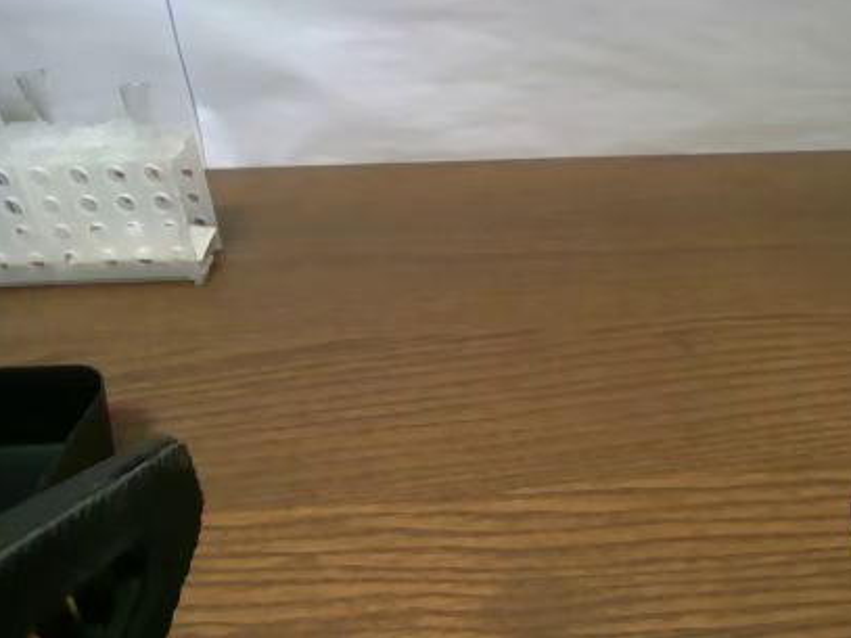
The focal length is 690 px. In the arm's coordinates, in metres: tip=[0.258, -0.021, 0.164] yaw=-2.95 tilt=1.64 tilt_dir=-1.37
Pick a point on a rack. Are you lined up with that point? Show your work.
Rack: pixel (49, 212)
Going straight down, the gripper lands: below the image
Error right in the image ≈ -0.321 m
Error up in the image ≈ 0.292 m
Image right, in the arm's axes = (cos(yaw), sin(yaw)) = (cos(-2.95), sin(-2.95)) = (-0.982, -0.190)
Image up, in the arm's axes = (-sin(yaw), cos(yaw)) = (0.190, -0.982)
Move = error right · image right + error up · image up = -0.321 · (-0.982, -0.190) + 0.292 · (0.190, -0.982) = (0.371, -0.226) m
Goal = tip + move = (0.258, -0.021) + (0.371, -0.226) = (0.629, -0.247) m
Distance to move = √(0.371² + (-0.226)²) = 0.434 m
Lined up (within 0.02 m)? 0.434 ≥ 0.02, so no
